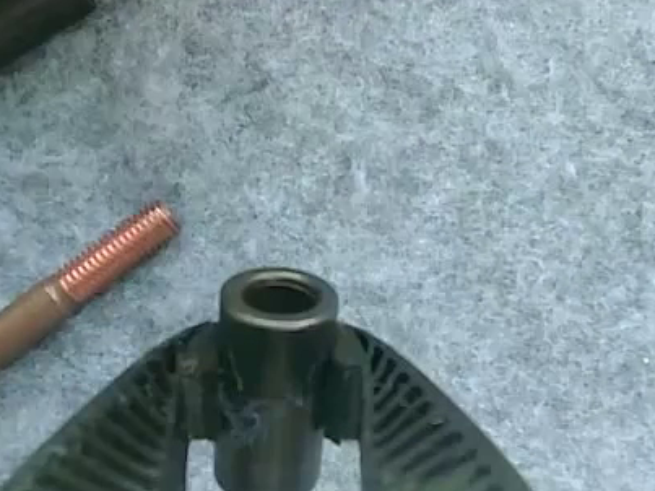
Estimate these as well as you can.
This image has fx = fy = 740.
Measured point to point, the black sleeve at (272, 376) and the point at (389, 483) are 3 centimeters apart.
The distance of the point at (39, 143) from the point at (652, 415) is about 14 centimeters.
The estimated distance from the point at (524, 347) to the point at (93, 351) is 9 centimeters.
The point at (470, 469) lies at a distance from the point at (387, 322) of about 7 centimeters.
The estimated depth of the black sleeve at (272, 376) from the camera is 11 centimeters.
